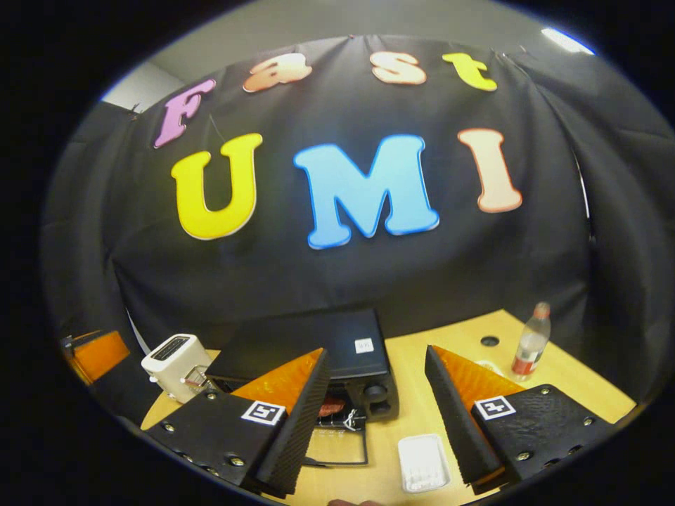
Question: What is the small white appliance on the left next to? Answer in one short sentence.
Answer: It is next to the black oven.

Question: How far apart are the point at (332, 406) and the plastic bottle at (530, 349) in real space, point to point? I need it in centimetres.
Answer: 38.1 centimetres

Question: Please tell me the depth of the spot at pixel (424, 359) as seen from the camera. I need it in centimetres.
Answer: 46.6 centimetres

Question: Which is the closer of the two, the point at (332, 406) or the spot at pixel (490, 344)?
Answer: the point at (332, 406)

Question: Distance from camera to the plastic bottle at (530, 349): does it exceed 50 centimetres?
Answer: no

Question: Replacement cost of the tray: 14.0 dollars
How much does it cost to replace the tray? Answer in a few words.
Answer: 14.0 dollars

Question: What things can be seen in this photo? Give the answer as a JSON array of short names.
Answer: ["colourful letters", "black curtain", "wooden table", "white toaster", "black oven", "white tray", "plastic bottle", "gripper fingers"]

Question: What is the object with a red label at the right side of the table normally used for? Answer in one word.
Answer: Drinking

